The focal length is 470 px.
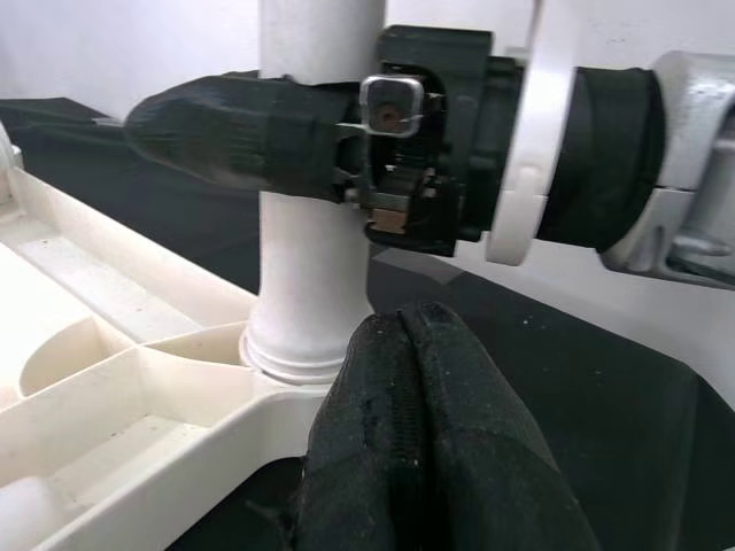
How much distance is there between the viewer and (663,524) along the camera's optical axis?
0.663 ft

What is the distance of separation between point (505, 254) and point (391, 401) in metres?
0.06

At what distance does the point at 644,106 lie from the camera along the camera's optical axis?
97mm

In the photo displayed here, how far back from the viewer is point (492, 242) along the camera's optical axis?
0.366 feet

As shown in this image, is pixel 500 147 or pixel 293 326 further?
pixel 293 326

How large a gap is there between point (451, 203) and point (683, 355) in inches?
12.38

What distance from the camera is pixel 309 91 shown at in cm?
10.6

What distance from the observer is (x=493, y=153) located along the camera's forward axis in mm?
99

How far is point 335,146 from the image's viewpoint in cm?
10.4

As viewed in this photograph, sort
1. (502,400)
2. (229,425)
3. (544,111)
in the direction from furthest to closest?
(229,425) > (544,111) > (502,400)

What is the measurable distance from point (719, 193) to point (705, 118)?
1.6cm

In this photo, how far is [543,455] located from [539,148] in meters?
0.06

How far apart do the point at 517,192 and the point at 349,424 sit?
64 mm

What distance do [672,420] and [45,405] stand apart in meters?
0.30

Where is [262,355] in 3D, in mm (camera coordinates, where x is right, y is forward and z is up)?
(-38, 169, -28)

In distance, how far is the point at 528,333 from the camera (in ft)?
1.04

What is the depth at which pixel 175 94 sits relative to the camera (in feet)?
0.36

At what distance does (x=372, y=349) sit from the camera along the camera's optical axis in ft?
0.24

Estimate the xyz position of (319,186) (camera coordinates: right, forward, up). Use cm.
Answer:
(-1.2, 10.9, 2.1)

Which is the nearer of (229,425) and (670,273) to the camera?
(670,273)

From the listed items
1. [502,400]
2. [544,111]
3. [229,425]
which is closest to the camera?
[502,400]

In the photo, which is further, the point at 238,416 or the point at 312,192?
the point at 238,416

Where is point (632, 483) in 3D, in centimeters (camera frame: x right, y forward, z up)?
(12.2, 21.8, -9.6)
